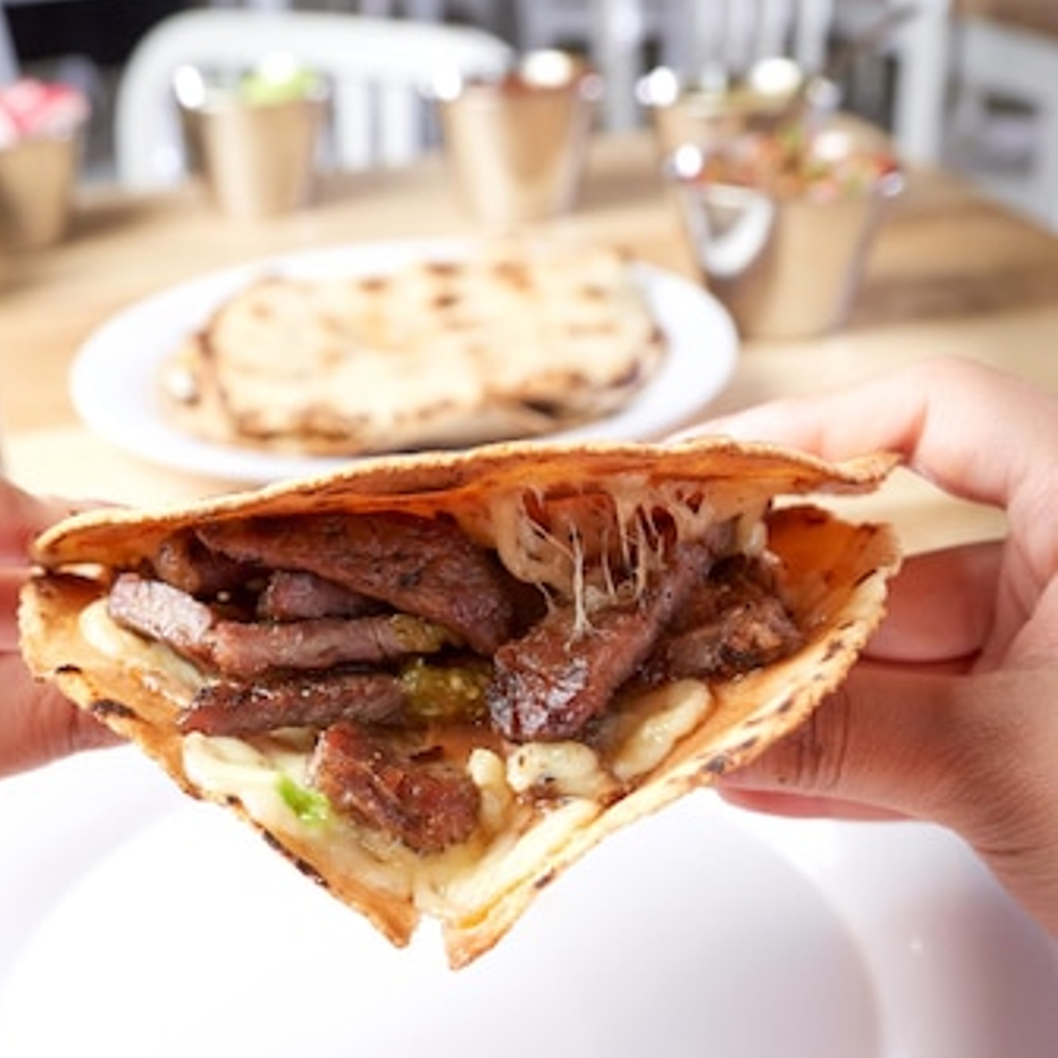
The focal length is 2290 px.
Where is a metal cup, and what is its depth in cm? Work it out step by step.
Pixel: (788, 228)
Opposite edges: (700, 272), (898, 171)
Apparent size = sqrt((898 - 700)^2 + (272 - 171)^2) = 222 px
Physical size: about 6.9 cm
Depth = focal length * physical size / apparent size = 2290 * 6.9 / 222 = 71.2 cm
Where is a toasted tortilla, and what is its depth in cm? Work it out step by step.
Pixel: (502, 769)
Opposite edges: (67, 694), (886, 587)
Apparent size = sqrt((886 - 67)^2 + (694 - 587)^2) = 826 px
Physical size: about 14.7 cm
Depth = focal length * physical size / apparent size = 2290 * 14.7 / 826 = 40.8 cm
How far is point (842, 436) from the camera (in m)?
0.48
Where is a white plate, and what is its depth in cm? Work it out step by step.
Pixel: (184, 310)
Opposite edges: (70, 373), (732, 341)
Apparent size = sqrt((732 - 70)^2 + (373 - 341)^2) = 663 px
Physical size: about 19.3 cm
Depth = focal length * physical size / apparent size = 2290 * 19.3 / 663 = 66.7 cm
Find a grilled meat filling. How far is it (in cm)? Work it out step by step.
Pixel: (439, 640)
Opposite edges: (118, 621), (791, 628)
Apparent size = sqrt((791 - 118)^2 + (628 - 621)^2) = 673 px
Physical size: about 12.6 cm
Depth = focal length * physical size / apparent size = 2290 * 12.6 / 673 = 42.9 cm
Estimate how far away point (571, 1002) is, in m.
0.45
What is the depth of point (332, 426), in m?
0.62
